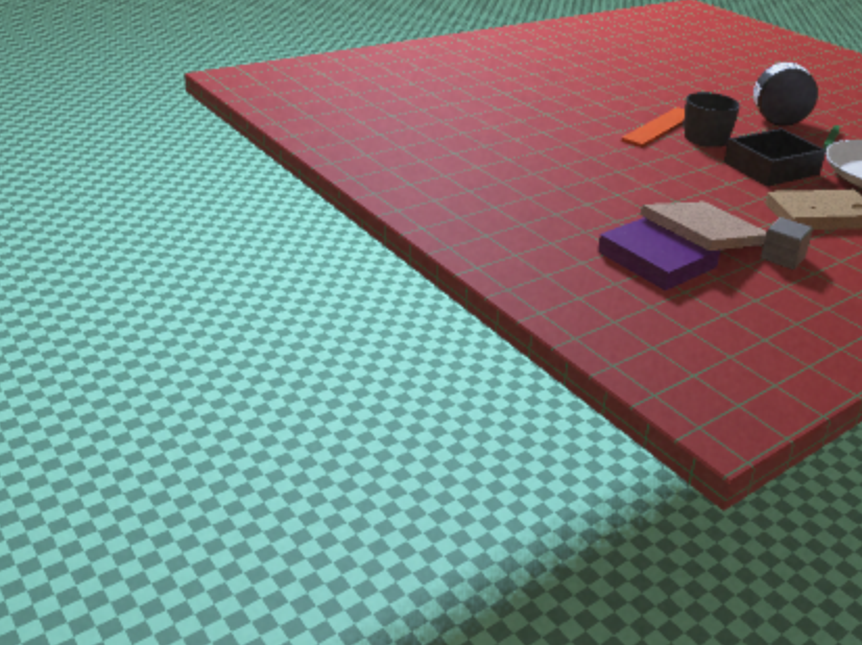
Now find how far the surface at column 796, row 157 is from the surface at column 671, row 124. 20.3cm
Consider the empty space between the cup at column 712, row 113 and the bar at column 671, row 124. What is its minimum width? 1.8cm
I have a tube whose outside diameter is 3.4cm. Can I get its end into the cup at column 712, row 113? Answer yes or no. yes
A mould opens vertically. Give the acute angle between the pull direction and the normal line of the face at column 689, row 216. 12 deg
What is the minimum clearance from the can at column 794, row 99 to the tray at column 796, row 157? 9.5cm
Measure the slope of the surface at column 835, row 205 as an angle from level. 1 deg
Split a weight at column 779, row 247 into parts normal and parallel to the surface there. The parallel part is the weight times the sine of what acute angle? 89 deg
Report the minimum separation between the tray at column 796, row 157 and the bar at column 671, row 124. 10.1cm
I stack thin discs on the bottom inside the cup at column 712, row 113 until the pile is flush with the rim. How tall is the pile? 4.8cm
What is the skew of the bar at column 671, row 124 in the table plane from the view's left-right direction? 50 deg
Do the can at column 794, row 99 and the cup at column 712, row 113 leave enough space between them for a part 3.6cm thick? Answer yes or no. yes
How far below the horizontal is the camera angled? 34 deg
